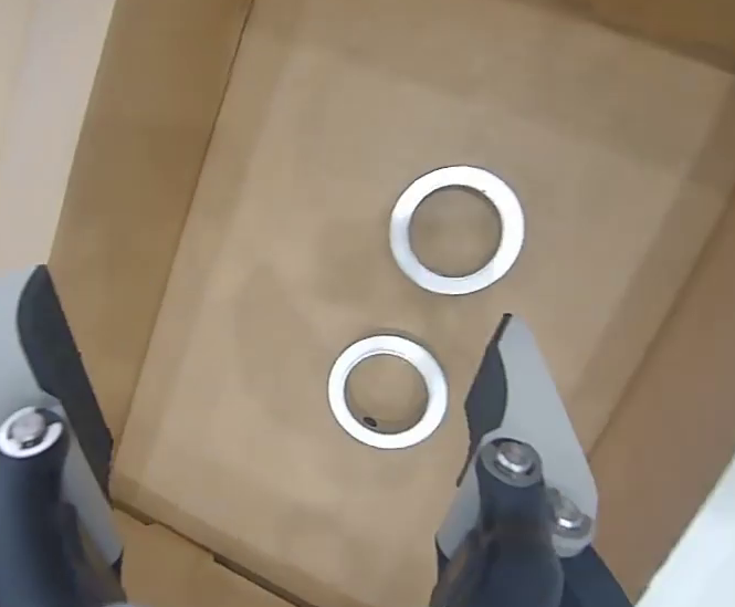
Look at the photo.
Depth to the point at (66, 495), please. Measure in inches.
2.9 in

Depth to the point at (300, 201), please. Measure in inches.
9.1 in

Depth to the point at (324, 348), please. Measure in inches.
9.4 in

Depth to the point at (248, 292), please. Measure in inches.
9.5 in

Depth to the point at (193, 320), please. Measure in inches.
9.7 in

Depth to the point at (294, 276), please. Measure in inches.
9.3 in

